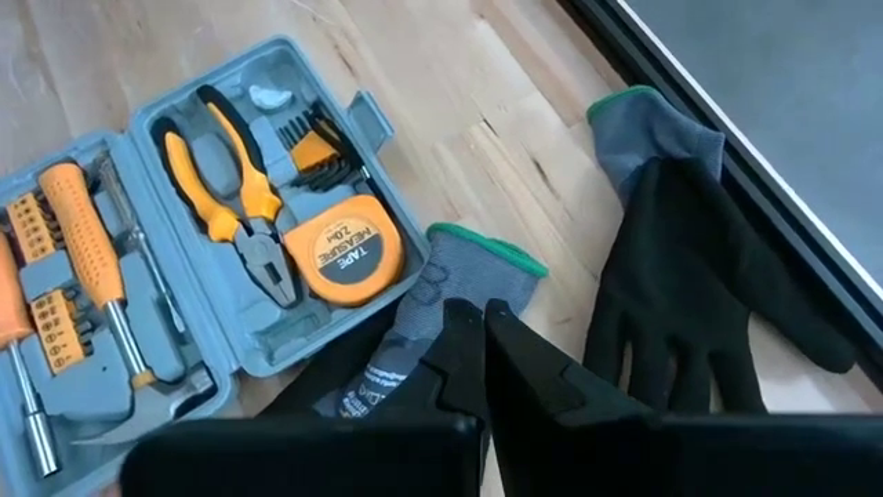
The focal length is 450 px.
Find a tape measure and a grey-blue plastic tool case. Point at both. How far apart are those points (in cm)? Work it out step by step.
Tape measure: at (345, 246), depth ~ 25.3 cm
Grey-blue plastic tool case: at (243, 333), depth ~ 24.9 cm
Difference across the image ~ 7.4 cm
Depth difference = 25.3 - 24.9 = 0.4 cm
Total distance = sqrt(difference across the image**2 + depth difference**2) = sqrt(7.4**2 + 0.4**2) = 7.4 cm
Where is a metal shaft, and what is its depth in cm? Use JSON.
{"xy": [37, 428], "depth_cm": 23.6}
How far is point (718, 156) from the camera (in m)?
0.257
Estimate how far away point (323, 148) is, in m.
0.287
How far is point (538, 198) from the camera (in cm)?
28.5
